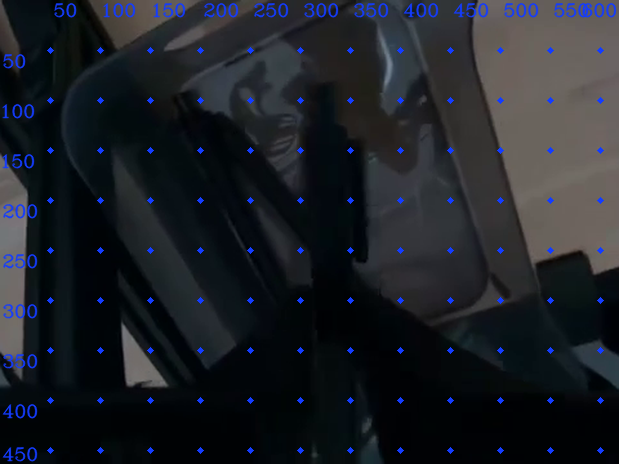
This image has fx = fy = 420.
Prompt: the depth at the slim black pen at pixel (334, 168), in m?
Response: Looks like 0.088 meters.

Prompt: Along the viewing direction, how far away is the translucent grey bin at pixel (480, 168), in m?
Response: Depth: 0.221 meters.

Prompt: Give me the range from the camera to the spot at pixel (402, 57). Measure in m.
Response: Maybe 0.199 meters.

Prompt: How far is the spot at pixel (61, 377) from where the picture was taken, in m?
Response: Depth: 0.120 meters.

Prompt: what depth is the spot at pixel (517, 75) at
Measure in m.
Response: 0.205 meters or so.

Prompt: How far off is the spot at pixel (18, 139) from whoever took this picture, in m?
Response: The camera is 0.211 meters from the spot at pixel (18, 139).

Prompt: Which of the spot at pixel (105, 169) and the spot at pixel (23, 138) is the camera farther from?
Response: The spot at pixel (23, 138), I'd say.

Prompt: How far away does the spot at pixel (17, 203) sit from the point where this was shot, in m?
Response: It's 0.242 meters away.

